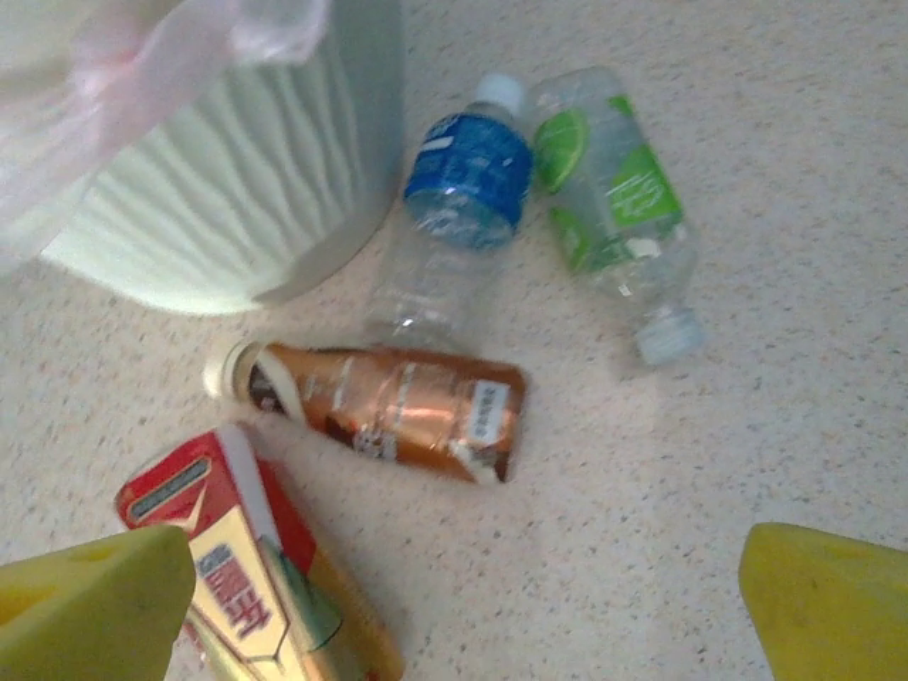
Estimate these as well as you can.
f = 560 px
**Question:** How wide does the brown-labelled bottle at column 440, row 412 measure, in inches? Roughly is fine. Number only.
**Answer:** 2

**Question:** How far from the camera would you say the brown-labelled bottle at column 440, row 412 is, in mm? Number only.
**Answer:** 246

